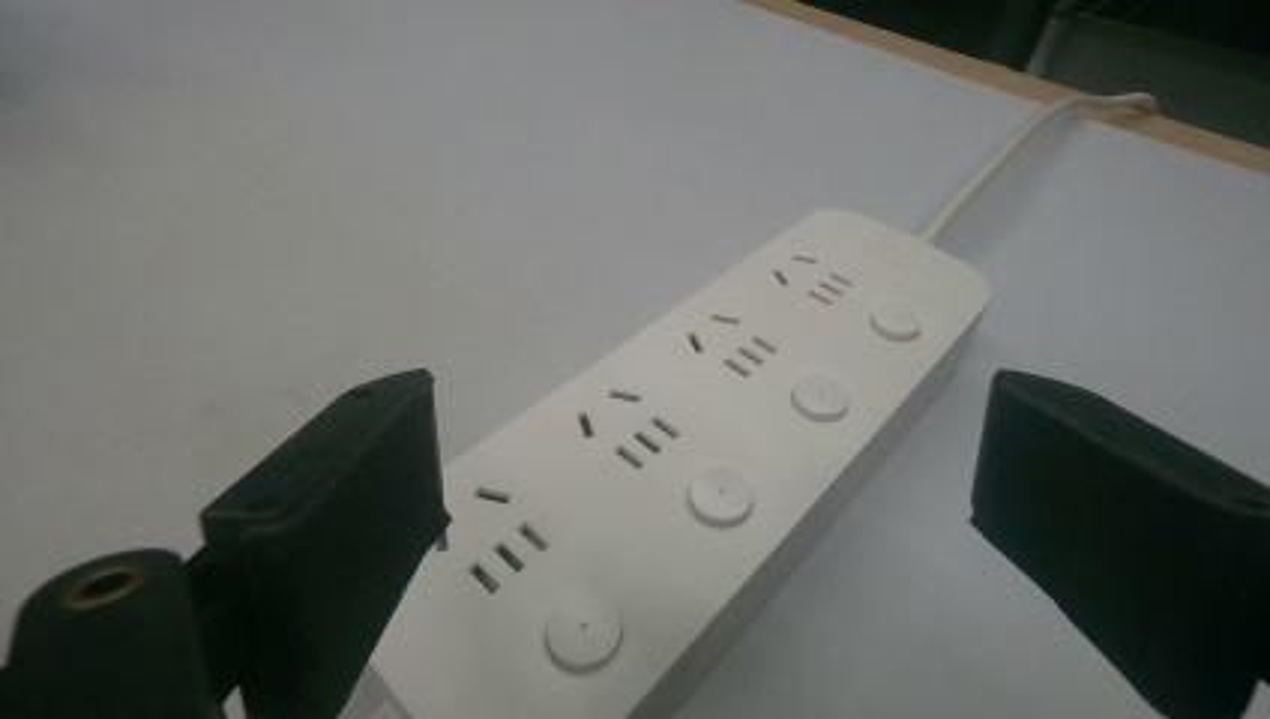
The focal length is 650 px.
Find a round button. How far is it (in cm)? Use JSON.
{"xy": [720, 495], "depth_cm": 14.6}
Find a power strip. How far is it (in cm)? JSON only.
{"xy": [645, 501], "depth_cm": 14.6}
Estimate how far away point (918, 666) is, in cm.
15.5
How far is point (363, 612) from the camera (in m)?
0.071
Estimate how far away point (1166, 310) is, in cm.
25.5
